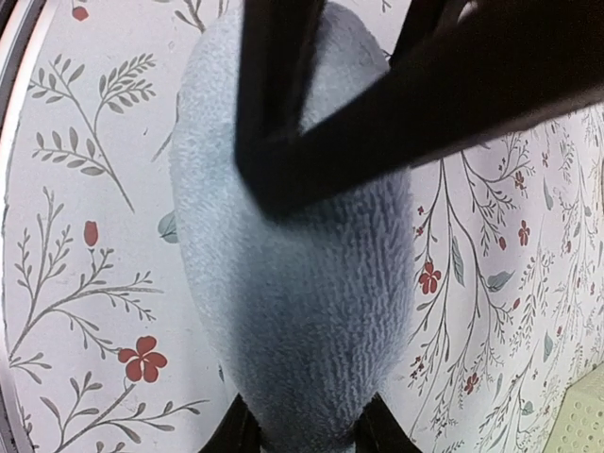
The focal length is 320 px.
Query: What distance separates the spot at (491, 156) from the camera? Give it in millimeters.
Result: 167 millimeters.
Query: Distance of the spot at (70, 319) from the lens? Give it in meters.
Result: 0.090 meters.
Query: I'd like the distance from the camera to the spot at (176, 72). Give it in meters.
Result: 0.103 meters.
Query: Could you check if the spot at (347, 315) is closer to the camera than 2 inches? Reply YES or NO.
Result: NO.
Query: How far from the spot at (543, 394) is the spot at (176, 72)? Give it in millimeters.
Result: 368 millimeters.
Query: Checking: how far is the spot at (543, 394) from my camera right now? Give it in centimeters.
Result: 21.7 centimeters.
